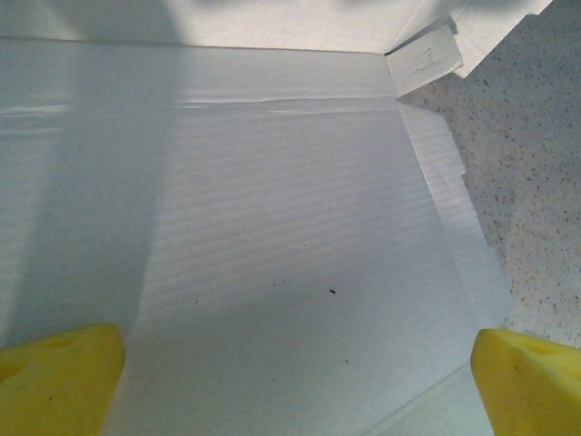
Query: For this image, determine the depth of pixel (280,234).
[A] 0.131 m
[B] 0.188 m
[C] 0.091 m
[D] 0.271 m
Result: [A]
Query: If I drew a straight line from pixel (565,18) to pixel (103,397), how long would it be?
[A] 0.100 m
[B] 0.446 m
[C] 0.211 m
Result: [B]
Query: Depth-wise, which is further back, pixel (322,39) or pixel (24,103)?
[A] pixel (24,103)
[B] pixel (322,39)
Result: [B]
